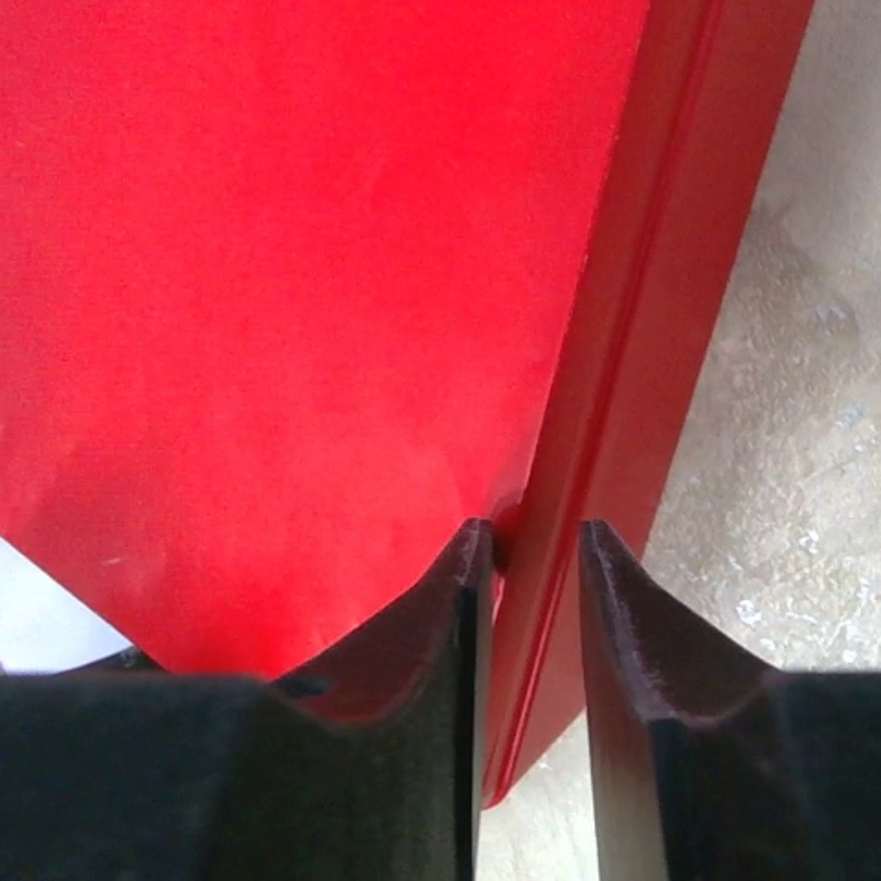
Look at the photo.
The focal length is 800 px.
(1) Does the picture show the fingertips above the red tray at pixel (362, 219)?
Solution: no
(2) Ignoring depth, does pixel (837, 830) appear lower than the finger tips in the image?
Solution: yes
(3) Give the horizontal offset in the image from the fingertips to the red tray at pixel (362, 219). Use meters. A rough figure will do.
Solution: 0.03 left
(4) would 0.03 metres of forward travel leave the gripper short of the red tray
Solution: yes
